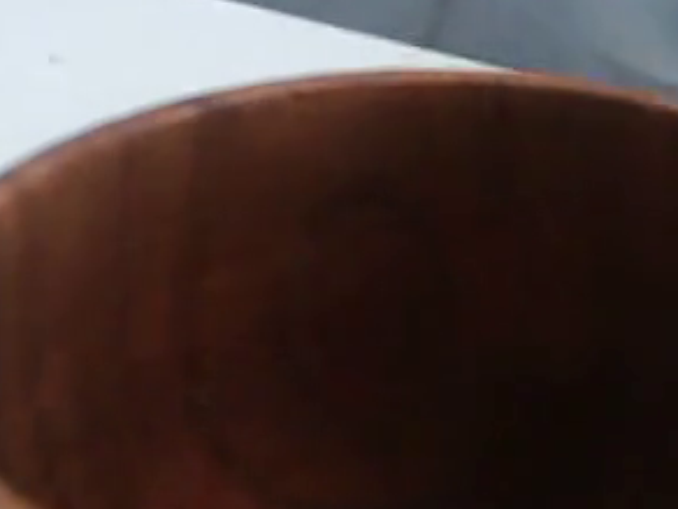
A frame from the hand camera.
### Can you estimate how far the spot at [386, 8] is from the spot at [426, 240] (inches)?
About 22.1 inches

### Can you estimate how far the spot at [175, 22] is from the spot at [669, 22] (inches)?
About 10.8 inches

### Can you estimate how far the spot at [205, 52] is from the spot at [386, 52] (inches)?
About 2.8 inches

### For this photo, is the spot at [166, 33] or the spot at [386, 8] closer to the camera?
The spot at [166, 33]

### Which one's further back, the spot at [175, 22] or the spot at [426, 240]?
The spot at [175, 22]

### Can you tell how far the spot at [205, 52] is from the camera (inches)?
About 16.0 inches

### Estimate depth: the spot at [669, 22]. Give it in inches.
About 22.4 inches

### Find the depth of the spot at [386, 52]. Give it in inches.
About 17.1 inches

